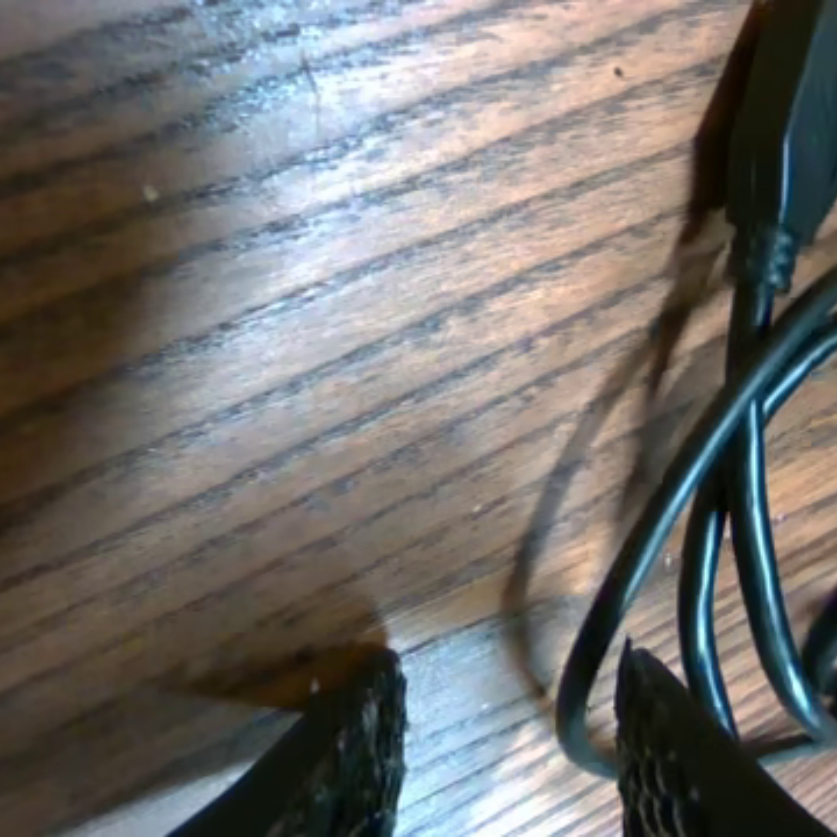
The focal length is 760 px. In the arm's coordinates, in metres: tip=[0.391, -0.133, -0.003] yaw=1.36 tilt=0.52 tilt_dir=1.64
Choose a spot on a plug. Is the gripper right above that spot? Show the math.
Plug: pixel (817, 61)
Spot straight below the gripper: (477, 648)
Offset right in the picture ≈ 0.042 m
Offset up in the picture ≈ 0.075 m
Picture right, in the arm's axes = (cos(yaw), sin(yaw)) = (cos(1.36), sin(1.36)) = (0.209, 0.978)
Picture up, in the arm's axes = (-sin(yaw), cos(yaw)) = (-0.978, 0.209)
Move = offset right × picture right + offset up × picture up = 0.042 × (0.209, 0.978) + 0.075 × (-0.978, 0.209) = (-0.065, 0.057) m
Goal = tip + move = (0.391, -0.133) + (-0.065, 0.057) = (0.326, -0.076) m
Distance to move = √((-0.065)² + 0.057²) = 0.086 m
Lined up (within 0.02 m)? 0.086 ≥ 0.02, so no
